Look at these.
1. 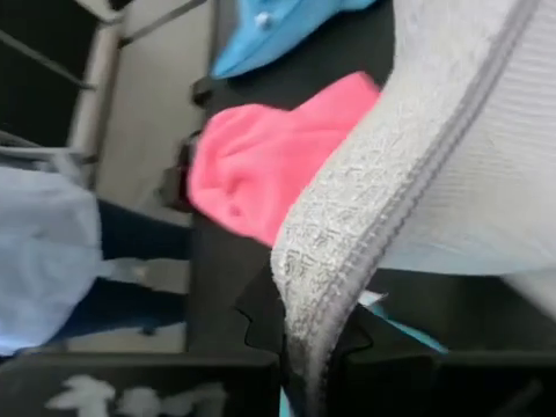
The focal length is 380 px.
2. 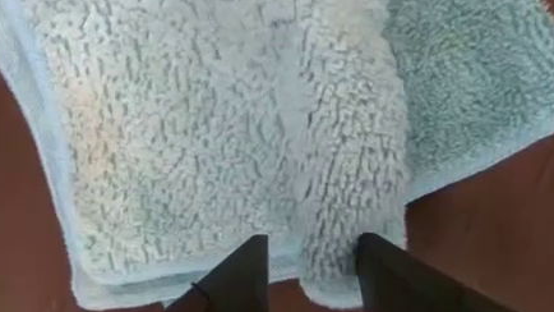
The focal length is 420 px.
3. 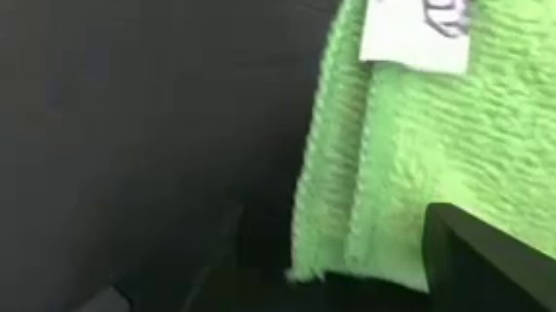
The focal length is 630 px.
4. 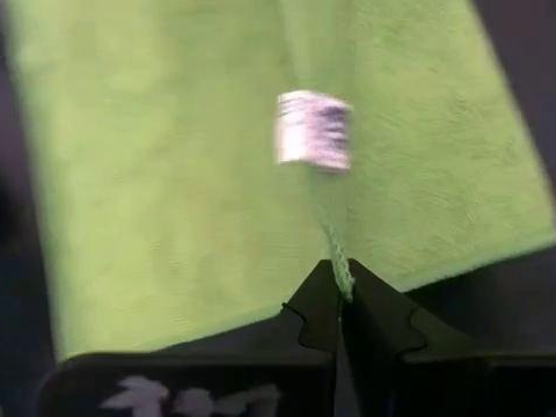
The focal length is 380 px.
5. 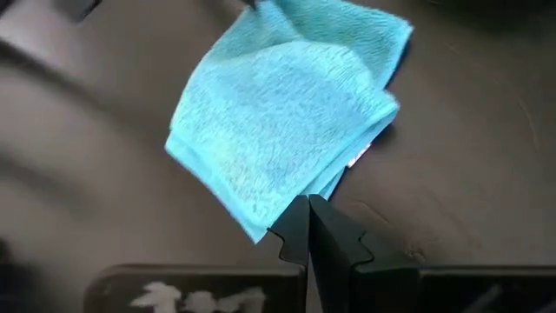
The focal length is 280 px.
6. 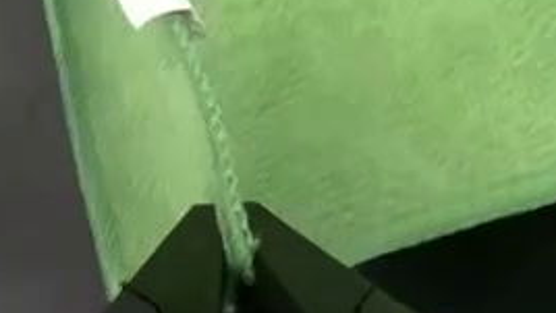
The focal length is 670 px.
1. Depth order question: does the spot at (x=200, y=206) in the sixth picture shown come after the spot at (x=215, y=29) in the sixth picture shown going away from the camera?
no
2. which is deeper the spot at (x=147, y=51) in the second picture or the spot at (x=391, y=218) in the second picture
The spot at (x=147, y=51) in the second picture lies farther out.
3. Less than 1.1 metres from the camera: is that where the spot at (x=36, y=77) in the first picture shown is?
no
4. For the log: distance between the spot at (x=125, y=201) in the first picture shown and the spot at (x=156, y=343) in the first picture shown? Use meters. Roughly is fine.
Roughly 0.8 metres in a straight line.
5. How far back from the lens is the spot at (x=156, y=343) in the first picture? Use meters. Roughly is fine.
Maybe 1.5 metres.
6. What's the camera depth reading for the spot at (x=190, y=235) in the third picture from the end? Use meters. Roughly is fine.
The spot at (x=190, y=235) in the third picture from the end sits about 0.2 metres away.
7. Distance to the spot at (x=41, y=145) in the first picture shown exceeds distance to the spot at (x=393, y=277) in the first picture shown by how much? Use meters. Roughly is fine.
About 1.8 metres further away.
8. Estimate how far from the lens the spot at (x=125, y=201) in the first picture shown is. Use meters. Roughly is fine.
The depth is 2.0 metres.
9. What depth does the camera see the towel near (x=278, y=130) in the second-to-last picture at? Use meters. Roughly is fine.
I'd say 0.2 metres.
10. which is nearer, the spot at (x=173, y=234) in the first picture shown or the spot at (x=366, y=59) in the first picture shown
The nearer one is the spot at (x=366, y=59) in the first picture shown.
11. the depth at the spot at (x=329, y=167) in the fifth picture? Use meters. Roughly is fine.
I'd say 0.2 metres.
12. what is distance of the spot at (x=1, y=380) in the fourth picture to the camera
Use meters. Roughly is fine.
I'd say 0.3 metres.
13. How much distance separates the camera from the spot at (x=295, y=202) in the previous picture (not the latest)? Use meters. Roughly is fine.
About 0.1 metres.
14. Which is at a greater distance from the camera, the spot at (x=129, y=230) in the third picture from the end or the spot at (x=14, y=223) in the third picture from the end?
The more distant is the spot at (x=14, y=223) in the third picture from the end.
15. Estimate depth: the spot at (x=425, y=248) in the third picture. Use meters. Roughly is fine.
Depth: 0.1 metres.
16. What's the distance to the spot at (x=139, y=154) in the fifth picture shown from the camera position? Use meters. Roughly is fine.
0.3 metres.
